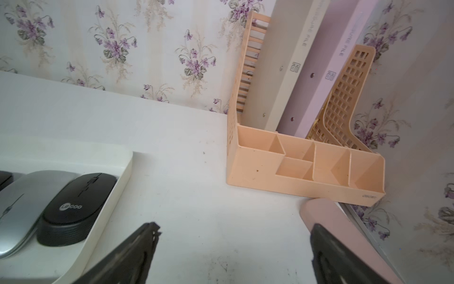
Ignoring left-right and up-down, how far ahead of the fingers along the gripper's pointing direction is the slim black mouse near (71,212)? Measure in cm. No need to be exact.

7 centimeters.

Does the slim black mouse near (71,212) appear on the right-hand side relative to the gripper? Return a boolean.

false

